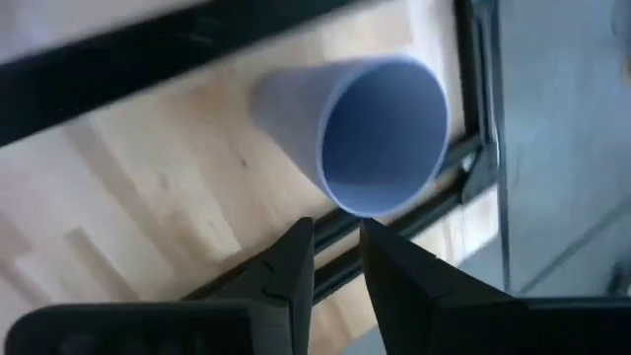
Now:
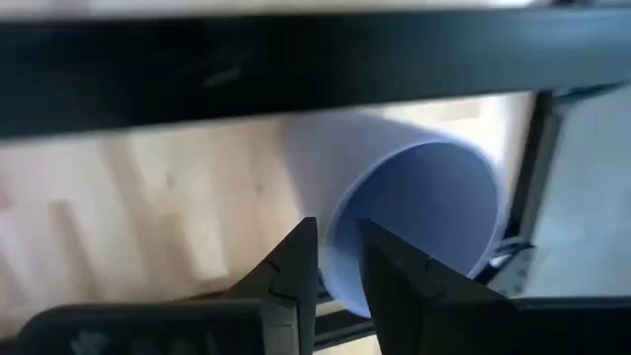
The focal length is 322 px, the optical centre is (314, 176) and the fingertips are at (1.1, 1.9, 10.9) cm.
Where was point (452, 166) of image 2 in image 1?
[397, 86]
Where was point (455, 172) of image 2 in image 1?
[402, 91]
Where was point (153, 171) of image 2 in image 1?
[144, 177]
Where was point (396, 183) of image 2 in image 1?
[358, 115]
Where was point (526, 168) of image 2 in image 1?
[466, 67]
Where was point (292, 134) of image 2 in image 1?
[256, 103]
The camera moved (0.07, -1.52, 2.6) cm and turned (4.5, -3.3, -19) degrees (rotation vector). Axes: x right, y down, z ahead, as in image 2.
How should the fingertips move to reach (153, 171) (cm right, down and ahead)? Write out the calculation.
Same point in image 1: (144, 177)
Lens distortion: small
With the camera's turn undone = (144, 177) rotated by (-4.5, 3.3, 19) degrees = (172, 151)
Shift in y = 151 − 171 = -20 px
Pixels from centre = 151 − 176 = -25 px
Depth = (focal length × move down − pixels from centre × move ahead) ÷ shift = (322 × (-1.52) − (-25) × 2.6) ÷ (-20) = (-489.44 − (-65)) ÷ (-20) = -424.44 ÷ (-20) = 21.2 cm
Right of the camera = (x − centre x) × depth ÷ focal length = (153 − 314) × 21.2 ÷ 322 = -10.6 cm
Down from the camera = (y − centre y) × depth ÷ focal length = (171 − 176) × 21.2 ÷ 322 = -0.3 cm
From the fingertips = (right, down, depth) − fingertips = (-10.6, -0.3, 21.2) − (1.1, 1.9, 10.9) = (-11.7, -2.2, 10.3) cm
Is that point where the fingertips would close? no
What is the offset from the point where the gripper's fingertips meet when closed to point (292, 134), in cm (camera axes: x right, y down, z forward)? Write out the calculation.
Same point in image 1: (256, 103)
Lens distortion: small
With the camera's turn undone = (256, 103) rotated by (-4.5, 3.3, 19) degrees = (298, 118)
Shift in y = 118 − 134 = -16 px
Pixels from centre = 118 − 176 = -58 px
Depth = (focal length × move down − pixels from centre × move ahead) ÷ shift = (322 × (-1.52) − (-58) × 2.6) ÷ (-16) = (-489.44 − (-150.8)) ÷ (-16) = -338.64 ÷ (-16) = 21.2 cm
Right of the camera = (x − centre x) × depth ÷ focal length = (292 − 314) × 21.2 ÷ 322 = -1.4 cm
Down from the camera = (y − centre y) × depth ÷ focal length = (134 − 176) × 21.2 ÷ 322 = -2.8 cm
From the fingertips = (right, down, depth) − fingertips = (-1.4, -2.8, 21.2) − (1.1, 1.9, 10.9) = (-2.5, -4.7, 10.3) cm
Is that point where the fingertips would close? no
